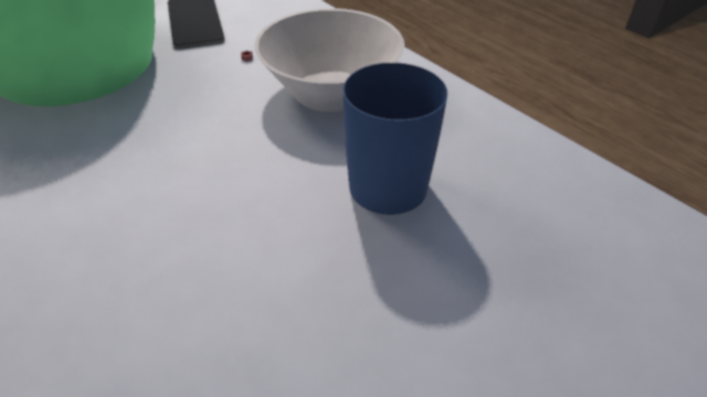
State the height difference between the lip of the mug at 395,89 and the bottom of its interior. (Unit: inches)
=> around 4.5 inches
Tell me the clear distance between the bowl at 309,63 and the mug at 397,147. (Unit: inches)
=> around 1.0 inches
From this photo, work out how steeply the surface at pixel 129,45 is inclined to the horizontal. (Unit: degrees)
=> around 79 degrees
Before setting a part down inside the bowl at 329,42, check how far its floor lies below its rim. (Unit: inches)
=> around 2.6 inches
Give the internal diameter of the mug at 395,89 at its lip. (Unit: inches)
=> around 3.6 inches
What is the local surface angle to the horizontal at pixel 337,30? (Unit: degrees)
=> around 58 degrees
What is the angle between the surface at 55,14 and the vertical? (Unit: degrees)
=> around 2 degrees
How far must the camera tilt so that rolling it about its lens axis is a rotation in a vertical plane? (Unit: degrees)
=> around 44 degrees
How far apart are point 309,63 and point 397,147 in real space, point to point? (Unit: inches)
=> around 11.6 inches
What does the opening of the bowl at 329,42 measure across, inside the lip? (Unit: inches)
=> around 6.7 inches
